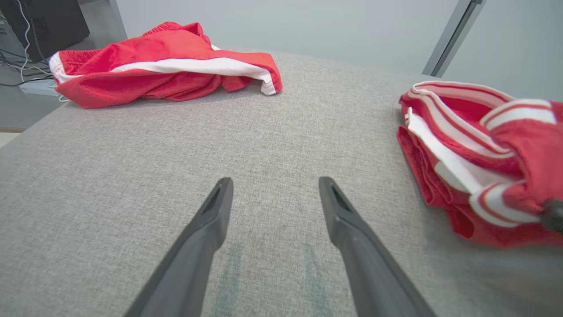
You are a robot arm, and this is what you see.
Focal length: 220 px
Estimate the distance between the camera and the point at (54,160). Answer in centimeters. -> about 17.2 centimeters
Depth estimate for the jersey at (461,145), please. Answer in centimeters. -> about 15.6 centimeters
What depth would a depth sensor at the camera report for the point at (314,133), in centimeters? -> about 21.0 centimeters
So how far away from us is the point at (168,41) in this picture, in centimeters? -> about 23.6 centimeters
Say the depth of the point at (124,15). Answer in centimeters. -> about 65.5 centimeters
